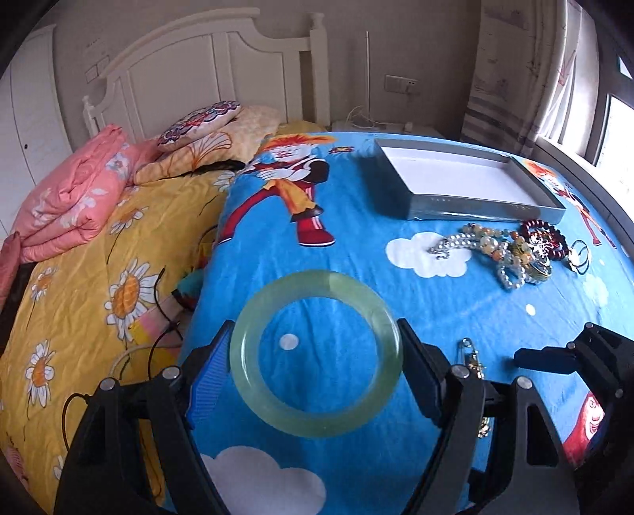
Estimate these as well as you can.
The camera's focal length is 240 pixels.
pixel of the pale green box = Not in this picture.
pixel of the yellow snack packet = Not found.
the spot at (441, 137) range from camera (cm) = 88.7
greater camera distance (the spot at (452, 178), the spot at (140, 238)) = spot at (140, 238)
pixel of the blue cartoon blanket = (349, 222)
